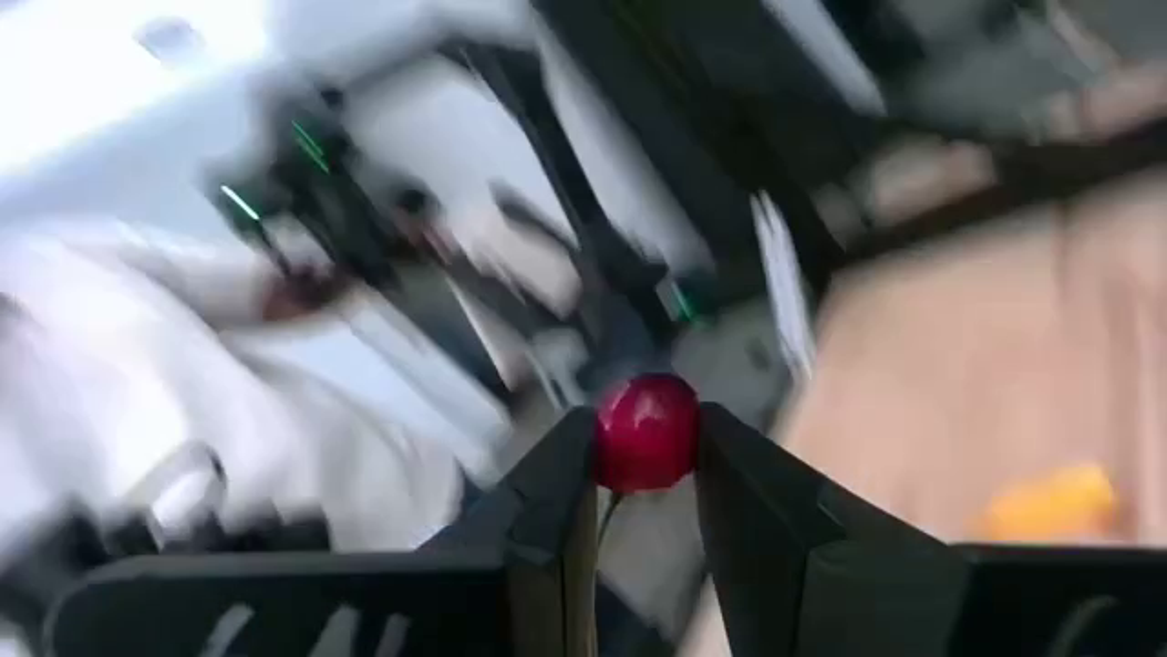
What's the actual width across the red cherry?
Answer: about 0.6 inches
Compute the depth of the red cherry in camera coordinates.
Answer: about 3.7 inches
